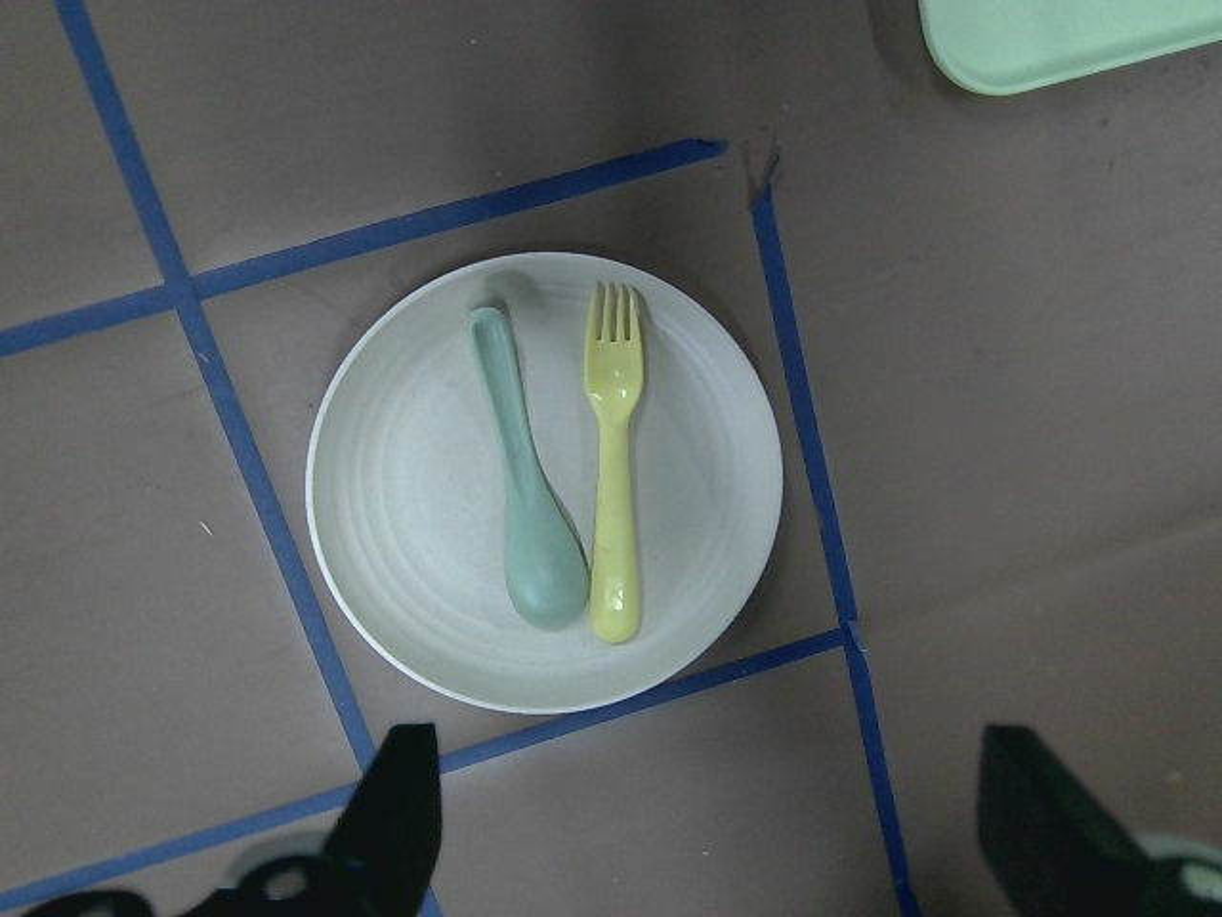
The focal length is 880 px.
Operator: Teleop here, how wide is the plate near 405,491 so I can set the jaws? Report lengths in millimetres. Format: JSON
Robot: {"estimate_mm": 192}
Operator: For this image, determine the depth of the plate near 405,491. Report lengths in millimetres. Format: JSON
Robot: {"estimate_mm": 345}
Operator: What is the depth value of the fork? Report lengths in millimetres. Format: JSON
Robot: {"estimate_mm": 345}
